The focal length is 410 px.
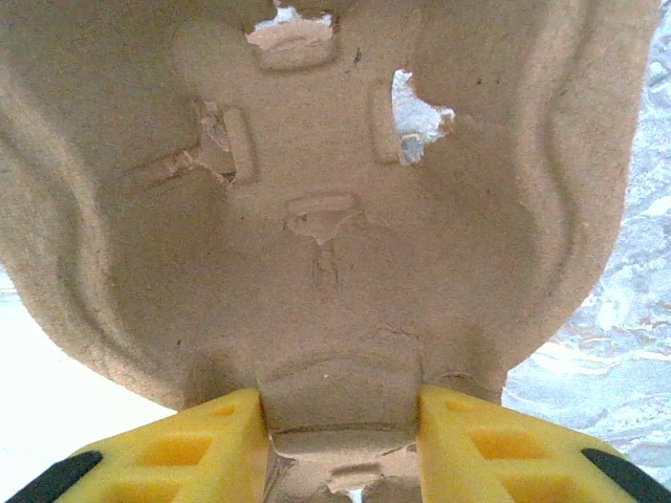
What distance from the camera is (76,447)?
0.926 ft

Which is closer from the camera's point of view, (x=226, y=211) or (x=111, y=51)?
(x=111, y=51)

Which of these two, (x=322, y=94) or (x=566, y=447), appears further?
(x=322, y=94)

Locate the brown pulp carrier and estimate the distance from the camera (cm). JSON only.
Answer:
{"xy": [336, 210], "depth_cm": 10.9}

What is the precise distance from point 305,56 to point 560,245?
2.68 inches

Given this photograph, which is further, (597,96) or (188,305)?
(188,305)

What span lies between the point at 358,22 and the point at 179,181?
0.053 metres

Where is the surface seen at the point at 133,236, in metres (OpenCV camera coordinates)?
(-0.040, -0.003, 0.080)

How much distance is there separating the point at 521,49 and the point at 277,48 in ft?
0.179

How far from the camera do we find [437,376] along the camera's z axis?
89 millimetres

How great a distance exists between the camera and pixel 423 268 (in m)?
0.096

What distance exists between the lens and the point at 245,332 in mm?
90

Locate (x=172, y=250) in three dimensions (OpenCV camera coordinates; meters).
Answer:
(-0.037, 0.000, 0.091)

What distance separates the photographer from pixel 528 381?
0.817ft

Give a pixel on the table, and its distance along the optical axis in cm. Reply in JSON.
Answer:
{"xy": [619, 335], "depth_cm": 24.0}

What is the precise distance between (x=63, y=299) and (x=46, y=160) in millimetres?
24

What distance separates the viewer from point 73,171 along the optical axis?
0.222ft

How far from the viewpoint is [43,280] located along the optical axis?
7.0cm

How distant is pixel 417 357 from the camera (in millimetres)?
86
